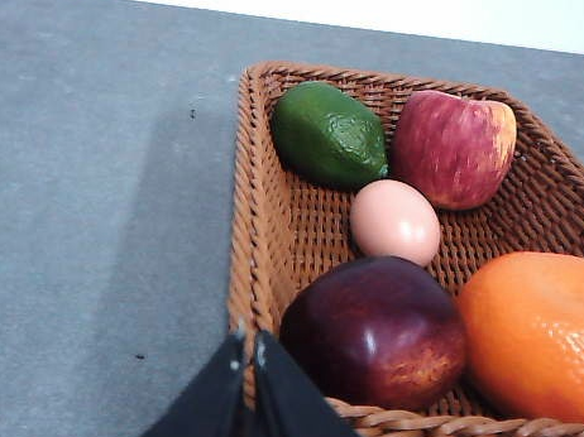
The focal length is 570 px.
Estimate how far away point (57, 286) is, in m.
0.291
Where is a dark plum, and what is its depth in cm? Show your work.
Pixel: (376, 332)
Edge pixels: (325, 273), (434, 400)
Apparent size = √((434 - 325)² + (400 - 273)²) = 167 px
Real size ≈ 6.0 cm
Depth = focal length × real size / apparent size = 570 × 6.0 / 167 = 20.5 cm
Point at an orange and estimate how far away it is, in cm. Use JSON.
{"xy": [555, 337], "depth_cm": 20.9}
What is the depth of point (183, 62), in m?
0.555
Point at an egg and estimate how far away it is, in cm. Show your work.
Pixel: (395, 221)
Edge pixels: (350, 211), (440, 230)
Apparent size = √((440 - 350)² + (230 - 211)²) = 92 px
Real size ≈ 4.7 cm
Depth = focal length × real size / apparent size = 570 × 4.7 / 92 = 29.1 cm
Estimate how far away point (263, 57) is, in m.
0.591
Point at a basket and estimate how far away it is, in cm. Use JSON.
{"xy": [264, 226], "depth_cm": 24.9}
